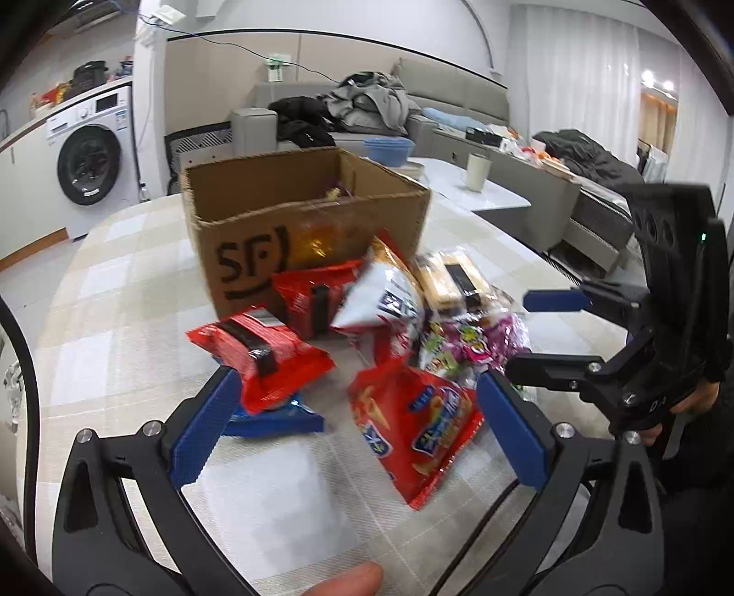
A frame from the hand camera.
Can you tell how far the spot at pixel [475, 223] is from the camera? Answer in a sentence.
The distance from the camera to the spot at pixel [475, 223] is 566 mm.
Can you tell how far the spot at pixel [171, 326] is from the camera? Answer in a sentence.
The distance from the camera to the spot at pixel [171, 326] is 280 mm.
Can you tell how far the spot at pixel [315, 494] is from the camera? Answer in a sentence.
The distance from the camera to the spot at pixel [315, 494] is 163 mm.
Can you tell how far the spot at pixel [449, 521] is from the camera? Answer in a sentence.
The distance from the camera to the spot at pixel [449, 521] is 148 mm.
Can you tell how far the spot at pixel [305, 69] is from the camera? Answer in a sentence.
The distance from the camera to the spot at pixel [305, 69] is 2450 mm.
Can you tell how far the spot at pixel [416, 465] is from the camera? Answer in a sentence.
The distance from the camera to the spot at pixel [416, 465] is 160 mm.
